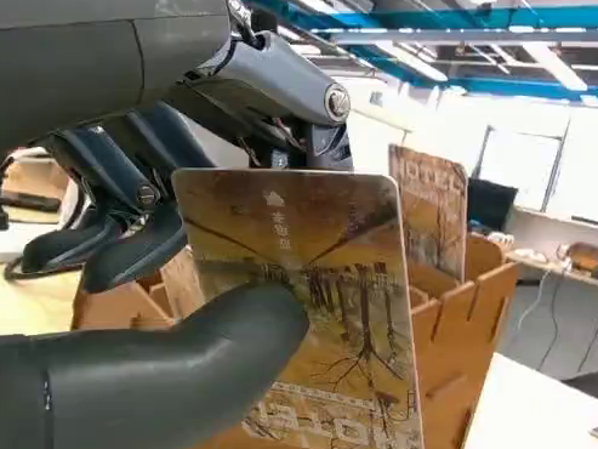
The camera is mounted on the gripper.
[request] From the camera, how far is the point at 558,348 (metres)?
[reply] Maybe 2.395 metres.
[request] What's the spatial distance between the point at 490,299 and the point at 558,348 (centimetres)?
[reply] About 244.2 centimetres.
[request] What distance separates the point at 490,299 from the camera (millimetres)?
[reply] Around 268 millimetres.
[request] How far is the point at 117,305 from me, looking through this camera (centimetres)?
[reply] Somewhere near 30.9 centimetres.
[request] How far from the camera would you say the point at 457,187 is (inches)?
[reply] I'd estimate 9.7 inches.
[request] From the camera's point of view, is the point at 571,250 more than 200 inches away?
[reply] Nope.
